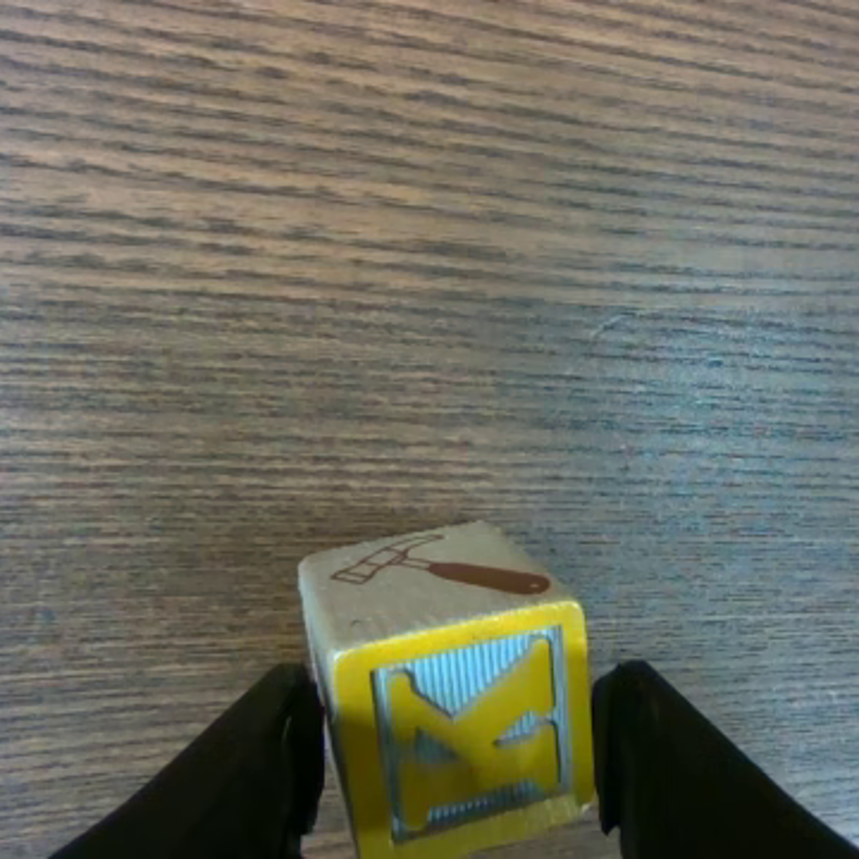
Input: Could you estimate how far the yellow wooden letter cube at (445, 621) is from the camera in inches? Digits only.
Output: 3.3
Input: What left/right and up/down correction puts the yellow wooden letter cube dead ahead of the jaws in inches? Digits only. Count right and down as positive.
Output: -0.1, -0.7
